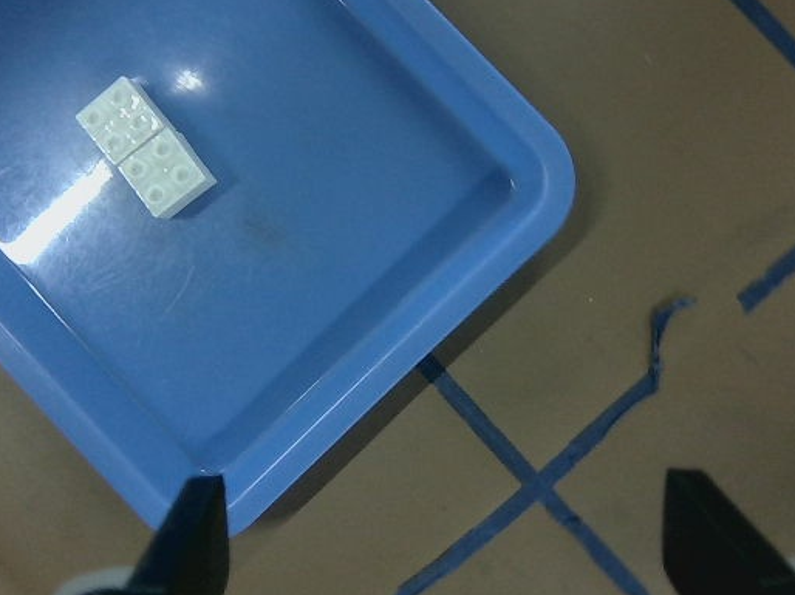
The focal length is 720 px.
Operator: How far in front of the tool tip does the block at (166, 173) sit along the gripper's pointing direction, ignoring sideways offset? Roughly is fine.
Robot: about 20 centimetres
Operator: In the gripper's own frame, where vertically is the block at (166, 173) compared with the gripper's line of pointing? Roughly is fine.
Robot: up 6 centimetres
Operator: lateral offset of the block at (166, 173) from the end effector's fingertips. Roughly is fine.
Robot: left 12 centimetres
